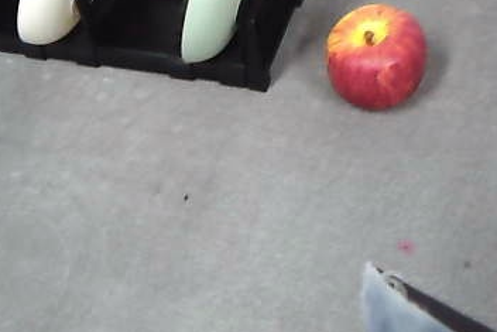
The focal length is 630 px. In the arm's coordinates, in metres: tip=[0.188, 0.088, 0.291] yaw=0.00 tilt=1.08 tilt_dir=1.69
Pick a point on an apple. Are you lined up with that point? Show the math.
Apple: pixel (376, 45)
Going straight down, the gripper lands: below the image
Error right in the image ≈ 0.112 m
Error up in the image ≈ 0.283 m
Image right, in the arm's axes = (cos(yaw), sin(yaw)) = (cos(0.00), sin(0.00)) = (1.000, 0.000)
Image up, in the arm's axes = (-sin(yaw), cos(yaw)) = (0.000, 1.000)
Move = error right * image right + error up * image up = 0.112 * (1.000, 0.000) + 0.283 * (0.000, 1.000) = (0.112, 0.283) m
Target = tip + move = (0.188, 0.088) + (0.112, 0.283) = (0.300, 0.371) m
Distance to move = sqrt(0.112^2 + 0.283^2) = 0.304 m
Lined up (within 0.02 m)? 0.304 >= 0.02, so no
